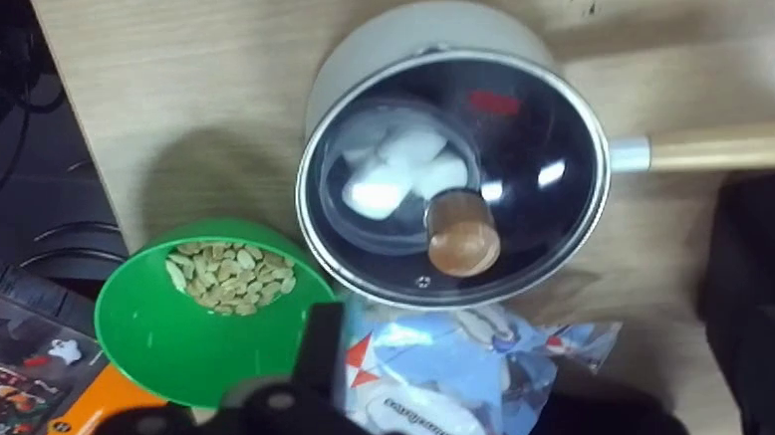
If the photo were rotated 90 degrees clockwise, which would be further right: the lid or the wooden knob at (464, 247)?
The lid.

Suppose the wooden knob and the lid traded containers that were each made to measure. Which would end up with spare room, the wooden knob or the lid?
The wooden knob.

If the lid and the wooden knob were each packed in a box cut exactly to size, which box would the lid go into, the bigger box or the smaller box?
The bigger box.

